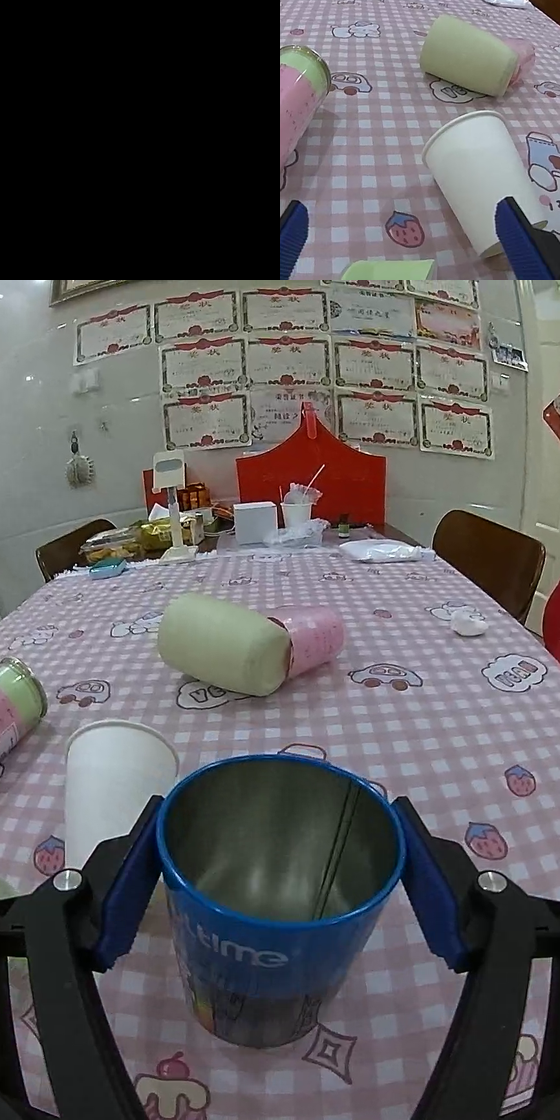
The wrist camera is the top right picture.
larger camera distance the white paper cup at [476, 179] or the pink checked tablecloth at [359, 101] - the pink checked tablecloth
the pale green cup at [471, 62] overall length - 10.8 cm
